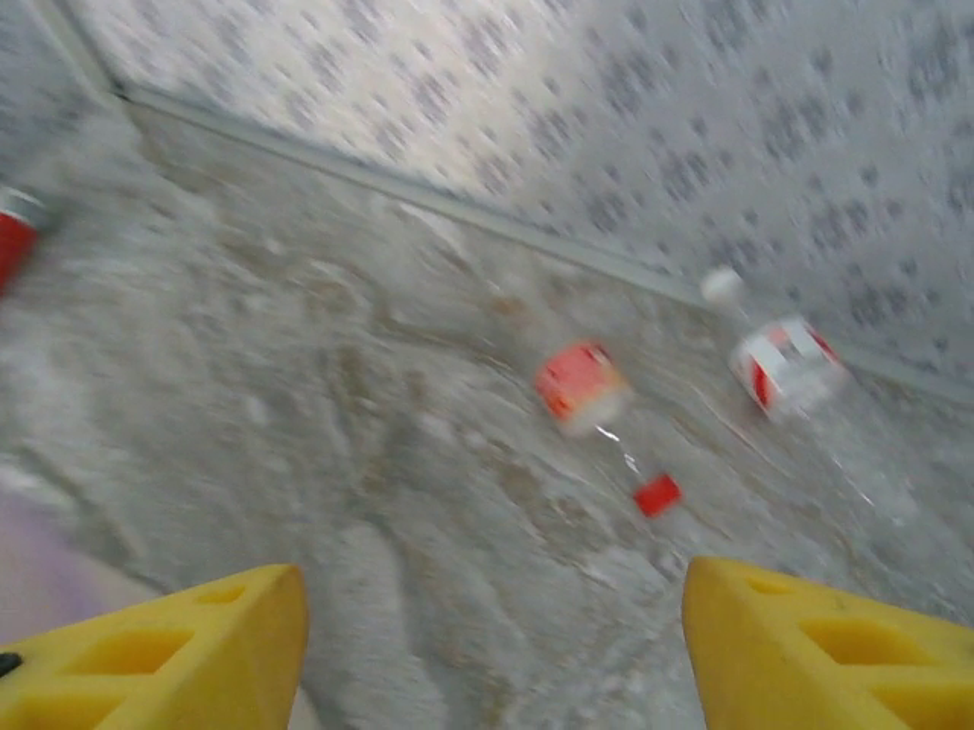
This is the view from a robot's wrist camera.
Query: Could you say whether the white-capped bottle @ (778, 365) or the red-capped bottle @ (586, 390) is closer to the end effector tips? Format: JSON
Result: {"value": "red-capped bottle"}
